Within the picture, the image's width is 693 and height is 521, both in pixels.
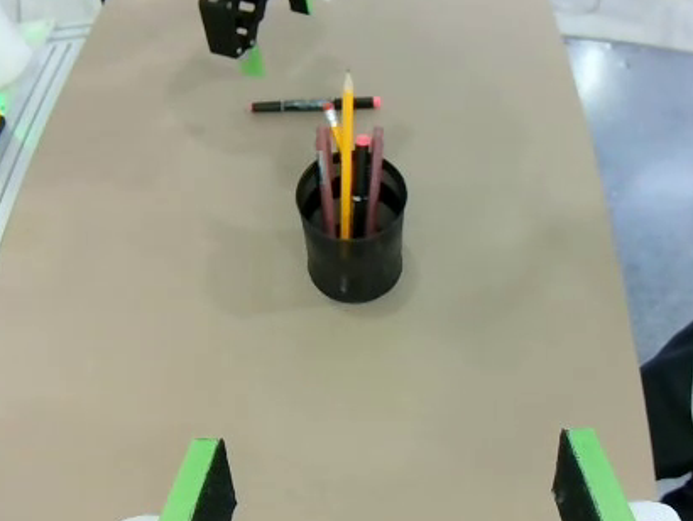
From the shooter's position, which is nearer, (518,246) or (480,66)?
(518,246)

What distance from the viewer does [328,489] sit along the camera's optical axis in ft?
1.428

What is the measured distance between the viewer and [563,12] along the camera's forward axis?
2206 millimetres

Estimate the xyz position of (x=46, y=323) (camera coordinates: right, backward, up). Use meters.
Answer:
(-0.274, -0.513, -0.056)

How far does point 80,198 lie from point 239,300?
0.701 feet

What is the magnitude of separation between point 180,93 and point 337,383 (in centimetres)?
37.6

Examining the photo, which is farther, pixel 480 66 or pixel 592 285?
pixel 480 66

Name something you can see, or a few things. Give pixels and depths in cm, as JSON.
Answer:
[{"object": "loose pen", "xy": [313, 104], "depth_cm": 62.5}, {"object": "holder", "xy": [350, 251], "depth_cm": 45.5}]

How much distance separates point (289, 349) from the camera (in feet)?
1.621

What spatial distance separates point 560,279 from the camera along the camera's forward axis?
1.696 ft

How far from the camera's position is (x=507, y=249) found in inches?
21.08

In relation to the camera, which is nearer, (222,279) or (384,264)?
(384,264)

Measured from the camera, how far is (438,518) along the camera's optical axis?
1.377ft

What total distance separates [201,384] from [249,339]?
0.179 ft

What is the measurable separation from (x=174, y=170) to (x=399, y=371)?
0.989ft

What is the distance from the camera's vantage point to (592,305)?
1.650 ft

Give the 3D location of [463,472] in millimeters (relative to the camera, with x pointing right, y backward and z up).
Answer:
(87, -437, -159)

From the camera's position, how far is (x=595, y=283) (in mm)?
514
